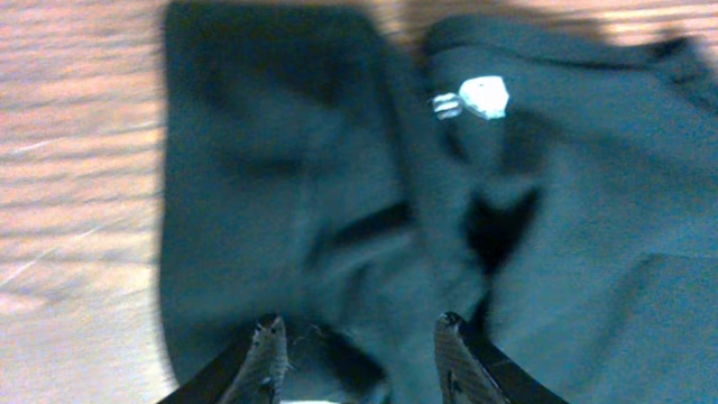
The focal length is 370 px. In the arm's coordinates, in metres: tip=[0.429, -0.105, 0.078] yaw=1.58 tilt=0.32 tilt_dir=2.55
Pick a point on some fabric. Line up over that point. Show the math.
Fabric: pixel (365, 217)
Going straight down, the gripper lands at: (328, 239)
Gap right in the picture ≈ 0.018 m
Gap up in the picture ≈ 0.011 m
Picture right, in the arm's axes = (cos(yaw), sin(yaw)) = (cos(1.58), sin(1.58)) = (-0.009, 1.000)
Picture up, in the arm's axes = (-sin(yaw), cos(yaw)) = (-1.000, -0.009)
Move = gap right * picture right + gap up * picture up = 0.018 * (-0.009, 1.000) + 0.011 * (-1.000, -0.009) = (-0.011, 0.018) m
New position = tip + move = (0.429, -0.105) + (-0.011, 0.018) = (0.418, -0.087) m
Length of the move = sqrt((-0.011)^2 + 0.018^2) = 0.021 m
Lined up already (within 0.02 m)? 0.021 >= 0.02, so no
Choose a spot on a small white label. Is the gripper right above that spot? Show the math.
Small white label: pixel (482, 91)
Going straight down, the gripper lands at: (328, 239)
Gap right in the picture ≈ 0.066 m
Gap up in the picture ≈ 0.069 m
Picture right, in the arm's axes = (cos(yaw), sin(yaw)) = (cos(1.58), sin(1.58)) = (-0.009, 1.000)
Picture up, in the arm's axes = (-sin(yaw), cos(yaw)) = (-1.000, -0.009)
Move = gap right * picture right + gap up * picture up = 0.066 * (-0.009, 1.000) + 0.069 * (-1.000, -0.009) = (-0.070, 0.065) m
New position = tip + move = (0.429, -0.105) + (-0.070, 0.065) = (0.359, -0.040) m
Length of the move = sqrt((-0.070)^2 + 0.065^2) = 0.096 m
Lined up (within 0.02 m)? 0.096 >= 0.02, so no
